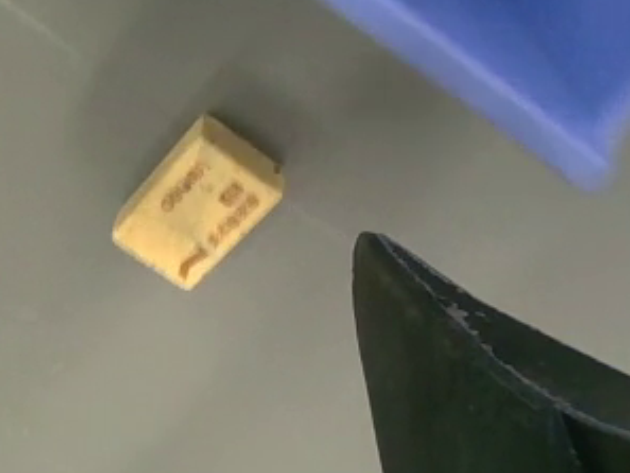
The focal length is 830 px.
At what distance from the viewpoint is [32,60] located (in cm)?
16.5

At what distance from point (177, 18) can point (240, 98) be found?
0.022 meters

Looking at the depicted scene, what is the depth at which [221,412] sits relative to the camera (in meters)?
0.223

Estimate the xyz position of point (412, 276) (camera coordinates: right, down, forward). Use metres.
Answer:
(0.013, 0.005, 0.123)

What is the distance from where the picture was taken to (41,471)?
0.774ft

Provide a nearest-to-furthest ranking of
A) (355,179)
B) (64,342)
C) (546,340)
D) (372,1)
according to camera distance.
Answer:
(372,1) → (546,340) → (355,179) → (64,342)

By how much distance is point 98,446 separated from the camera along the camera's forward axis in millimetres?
230

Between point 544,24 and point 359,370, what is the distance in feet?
0.391

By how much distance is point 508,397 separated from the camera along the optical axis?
3.37 inches

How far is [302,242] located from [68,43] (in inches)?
2.72

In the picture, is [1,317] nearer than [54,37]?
No

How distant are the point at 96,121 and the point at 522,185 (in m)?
0.093

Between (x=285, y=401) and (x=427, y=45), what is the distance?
0.150 m

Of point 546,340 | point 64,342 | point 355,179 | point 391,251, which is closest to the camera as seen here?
point 546,340

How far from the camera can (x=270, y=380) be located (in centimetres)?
21.7

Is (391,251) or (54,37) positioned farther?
(54,37)

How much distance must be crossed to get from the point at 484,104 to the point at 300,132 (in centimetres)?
9.0

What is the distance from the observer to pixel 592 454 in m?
0.070

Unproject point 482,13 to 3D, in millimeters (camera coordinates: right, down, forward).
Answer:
(21, -29, 108)

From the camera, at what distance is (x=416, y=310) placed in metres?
0.113

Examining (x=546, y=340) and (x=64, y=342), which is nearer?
(x=546, y=340)

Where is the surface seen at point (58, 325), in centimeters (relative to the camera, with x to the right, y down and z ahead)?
(-6.4, 2.3, 20.6)

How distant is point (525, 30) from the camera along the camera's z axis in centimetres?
11.7
